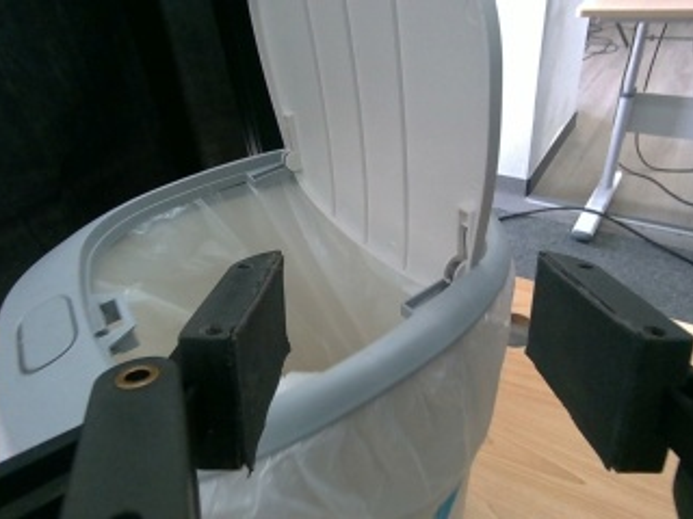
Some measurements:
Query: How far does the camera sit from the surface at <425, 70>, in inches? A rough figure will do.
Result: 6 in
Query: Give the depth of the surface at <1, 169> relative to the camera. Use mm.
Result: 1185 mm
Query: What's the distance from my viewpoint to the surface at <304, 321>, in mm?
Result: 316 mm
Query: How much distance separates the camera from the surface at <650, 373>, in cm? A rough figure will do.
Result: 6 cm
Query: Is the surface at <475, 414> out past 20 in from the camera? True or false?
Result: false
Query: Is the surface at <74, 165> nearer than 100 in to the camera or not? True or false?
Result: true
